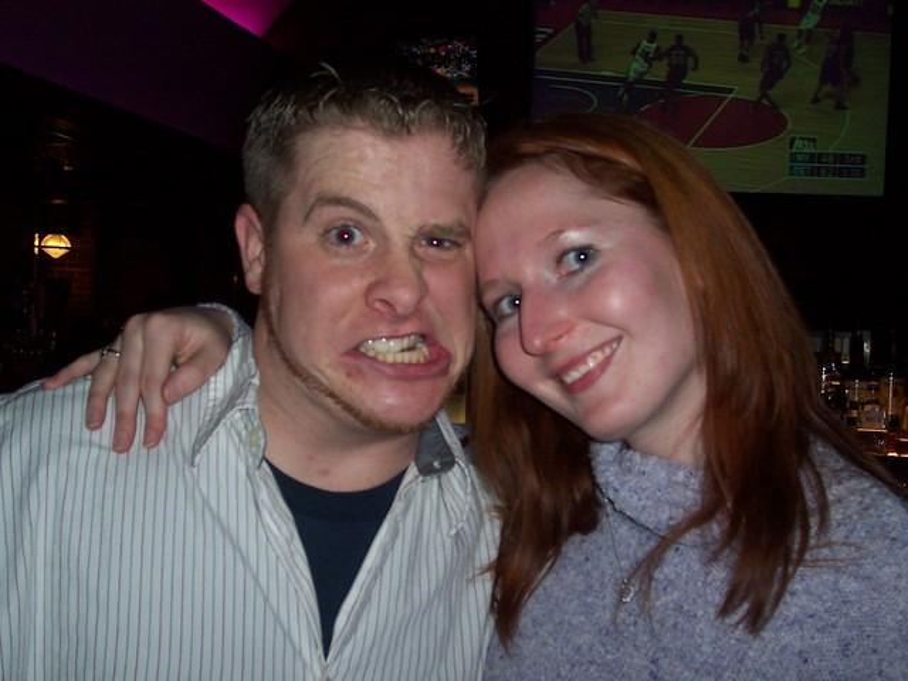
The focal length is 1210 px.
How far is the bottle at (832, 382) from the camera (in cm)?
400.0
